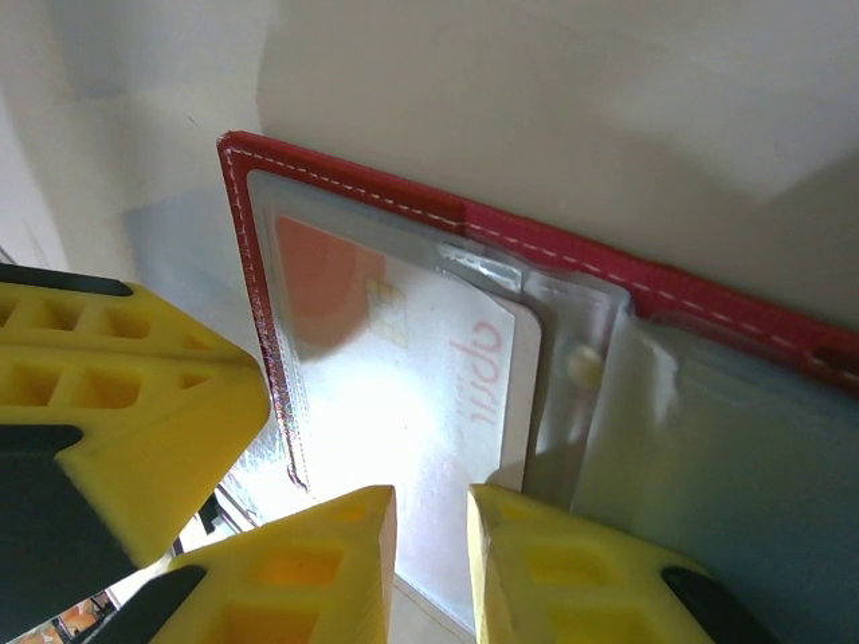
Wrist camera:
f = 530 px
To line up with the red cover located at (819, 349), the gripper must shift right.
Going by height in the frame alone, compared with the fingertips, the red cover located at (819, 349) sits higher.
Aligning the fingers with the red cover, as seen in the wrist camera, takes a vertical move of 5 centimeters up.
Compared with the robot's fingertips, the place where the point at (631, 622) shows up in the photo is lower.
